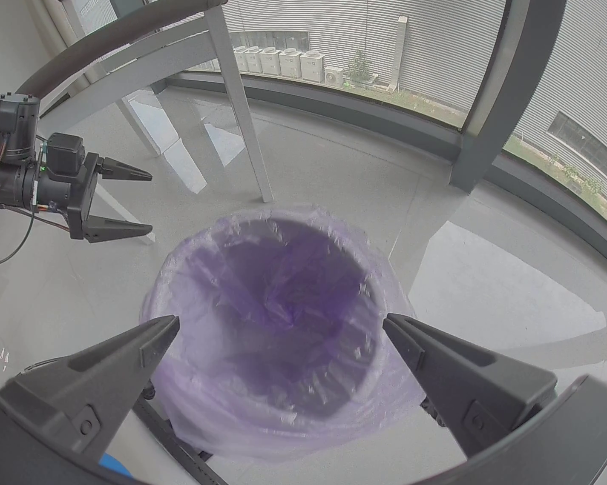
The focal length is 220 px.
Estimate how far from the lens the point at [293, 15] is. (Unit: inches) 17.8 in.
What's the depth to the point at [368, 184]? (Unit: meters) 0.535 m.
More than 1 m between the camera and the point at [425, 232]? No.
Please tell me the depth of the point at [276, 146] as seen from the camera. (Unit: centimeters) 61.5 cm.
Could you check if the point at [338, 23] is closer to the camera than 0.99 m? Yes.
